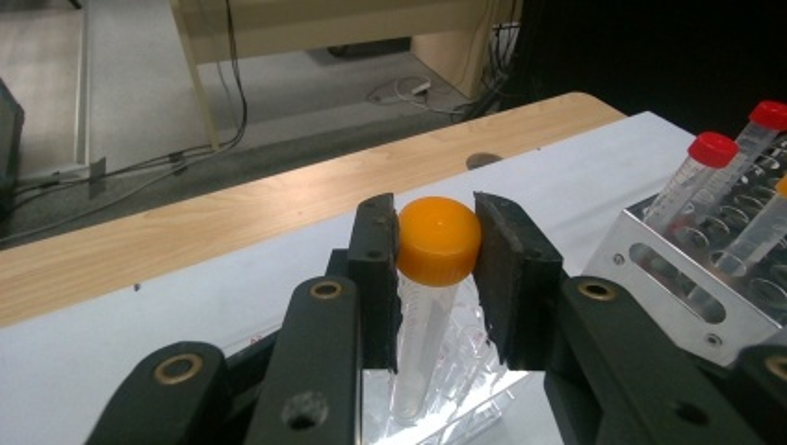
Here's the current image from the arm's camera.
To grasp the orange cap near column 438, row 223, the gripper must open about 0.018 metres.
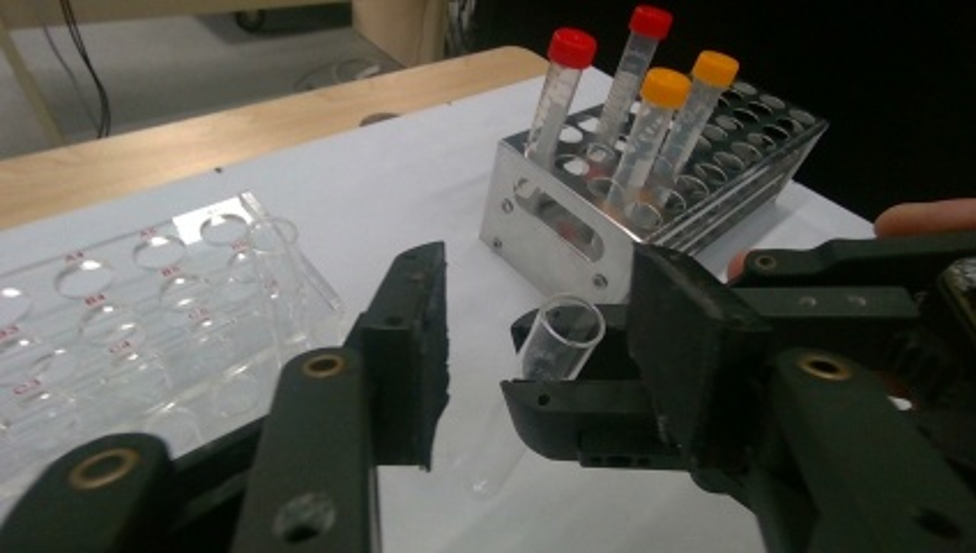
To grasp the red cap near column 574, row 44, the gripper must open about 0.019 metres.
